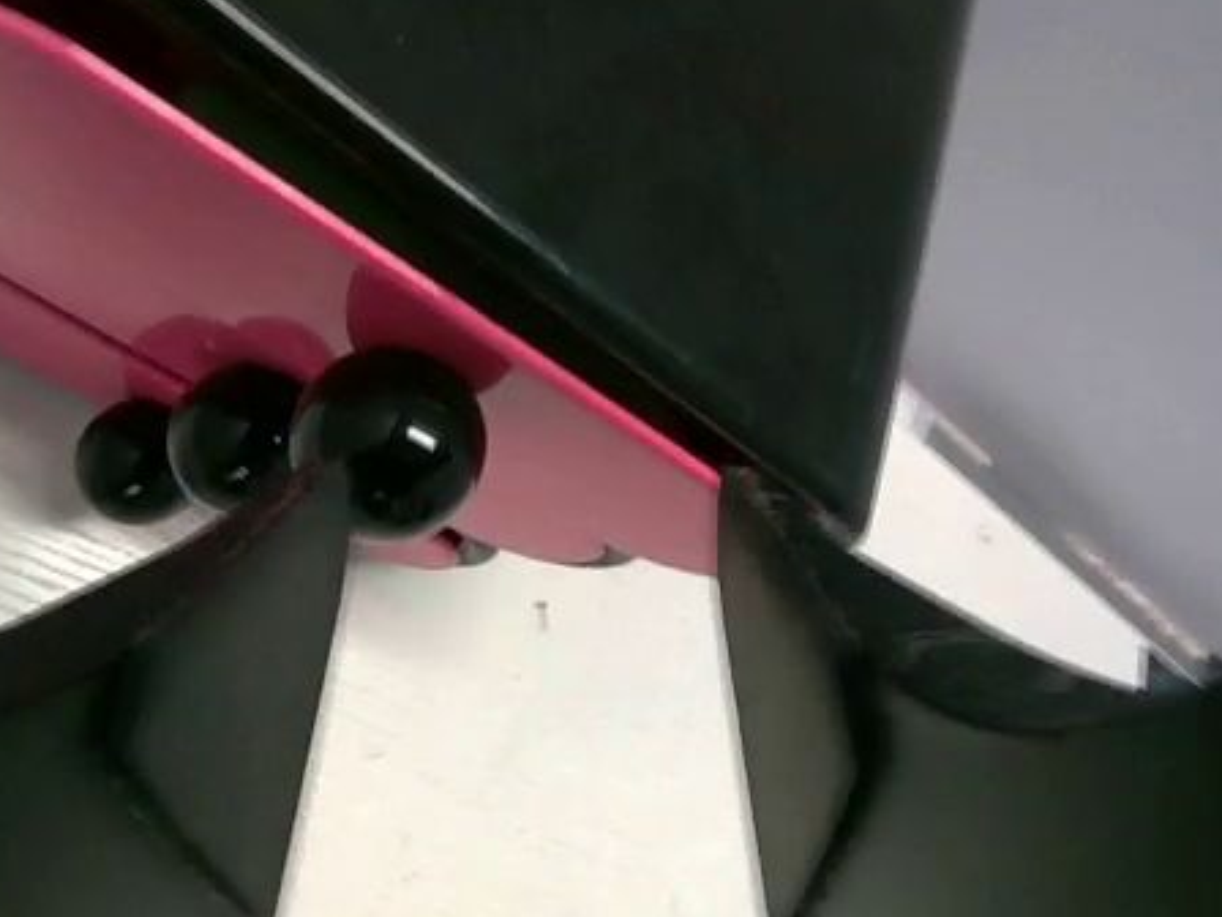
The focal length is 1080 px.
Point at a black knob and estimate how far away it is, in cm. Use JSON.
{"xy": [388, 413], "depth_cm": 15.7}
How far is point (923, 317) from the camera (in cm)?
50.0
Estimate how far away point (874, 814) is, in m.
0.070
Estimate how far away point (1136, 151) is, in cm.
36.7
